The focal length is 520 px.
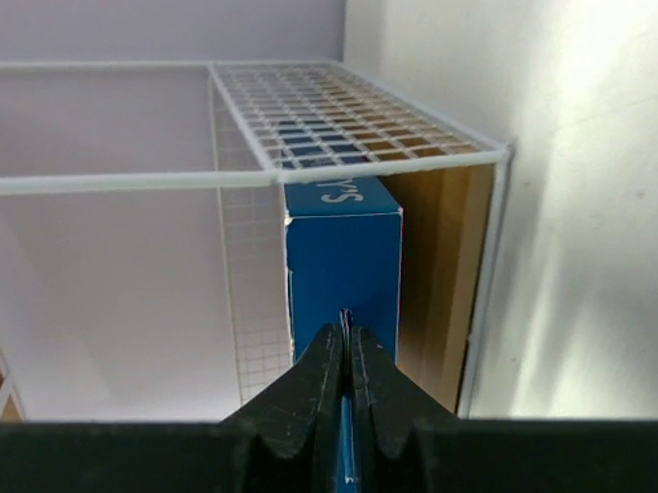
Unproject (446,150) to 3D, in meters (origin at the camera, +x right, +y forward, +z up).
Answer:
(0.039, 0.174, 0.032)

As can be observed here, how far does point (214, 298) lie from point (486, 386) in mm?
242

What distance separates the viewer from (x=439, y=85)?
212mm

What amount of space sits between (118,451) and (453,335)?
0.593ft

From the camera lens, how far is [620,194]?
129 millimetres

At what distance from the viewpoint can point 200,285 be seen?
38.5 centimetres

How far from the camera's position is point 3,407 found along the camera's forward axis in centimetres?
34.4

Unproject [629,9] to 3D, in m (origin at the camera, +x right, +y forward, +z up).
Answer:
(0.071, 0.121, 0.056)

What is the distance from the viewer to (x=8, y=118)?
303 mm

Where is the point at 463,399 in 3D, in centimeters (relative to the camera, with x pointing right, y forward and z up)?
(5.7, 21.6, -6.5)

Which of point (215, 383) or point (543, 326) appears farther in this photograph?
point (215, 383)

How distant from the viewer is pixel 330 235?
0.440 ft

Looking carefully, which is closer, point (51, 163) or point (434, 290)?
point (434, 290)

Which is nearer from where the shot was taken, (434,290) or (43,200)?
(434,290)

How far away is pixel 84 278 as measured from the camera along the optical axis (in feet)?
1.19

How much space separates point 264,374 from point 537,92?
33.6 centimetres

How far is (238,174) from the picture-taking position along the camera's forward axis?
0.15m

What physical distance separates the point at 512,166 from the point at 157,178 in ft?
0.36

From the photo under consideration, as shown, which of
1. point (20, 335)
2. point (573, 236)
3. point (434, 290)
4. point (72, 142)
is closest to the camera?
point (573, 236)

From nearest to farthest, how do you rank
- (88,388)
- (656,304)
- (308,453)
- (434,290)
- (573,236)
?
(308,453) → (656,304) → (573,236) → (434,290) → (88,388)

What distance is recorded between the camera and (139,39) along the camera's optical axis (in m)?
0.30

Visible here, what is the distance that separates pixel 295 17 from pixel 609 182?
0.782ft

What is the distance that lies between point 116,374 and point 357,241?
335 mm
